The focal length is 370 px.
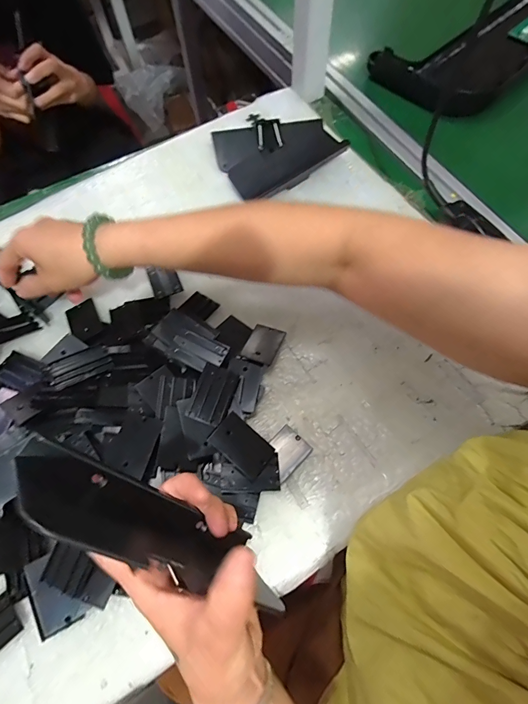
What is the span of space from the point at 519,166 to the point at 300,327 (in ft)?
1.737

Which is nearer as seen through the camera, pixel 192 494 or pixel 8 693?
pixel 192 494

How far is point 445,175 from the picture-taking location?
513 millimetres

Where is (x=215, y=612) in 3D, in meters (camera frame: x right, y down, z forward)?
(-0.023, 0.126, 0.177)

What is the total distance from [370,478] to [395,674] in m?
0.151

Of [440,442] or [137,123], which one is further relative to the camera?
[137,123]

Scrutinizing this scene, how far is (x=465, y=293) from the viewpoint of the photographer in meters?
0.216

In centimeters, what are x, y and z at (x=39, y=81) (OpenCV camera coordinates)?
(-32.4, -38.9, 52.7)

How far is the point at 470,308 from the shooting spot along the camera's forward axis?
8.52 inches

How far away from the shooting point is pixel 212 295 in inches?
17.26

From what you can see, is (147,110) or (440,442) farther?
(147,110)

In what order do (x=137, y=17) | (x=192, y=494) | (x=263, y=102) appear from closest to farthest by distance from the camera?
(x=192, y=494), (x=263, y=102), (x=137, y=17)

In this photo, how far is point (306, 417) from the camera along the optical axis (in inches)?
14.98

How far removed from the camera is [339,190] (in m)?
0.506

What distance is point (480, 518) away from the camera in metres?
0.200

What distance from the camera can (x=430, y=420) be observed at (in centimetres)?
37.5

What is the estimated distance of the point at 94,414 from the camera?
339 millimetres

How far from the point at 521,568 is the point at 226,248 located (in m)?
0.267

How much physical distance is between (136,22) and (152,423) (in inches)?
95.65

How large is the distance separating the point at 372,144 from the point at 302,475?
490 mm

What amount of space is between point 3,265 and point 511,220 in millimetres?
848

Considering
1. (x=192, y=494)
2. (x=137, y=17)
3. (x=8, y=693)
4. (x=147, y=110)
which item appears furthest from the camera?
(x=137, y=17)

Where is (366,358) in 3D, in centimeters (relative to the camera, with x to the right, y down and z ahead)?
(11.3, 0.7, 40.4)
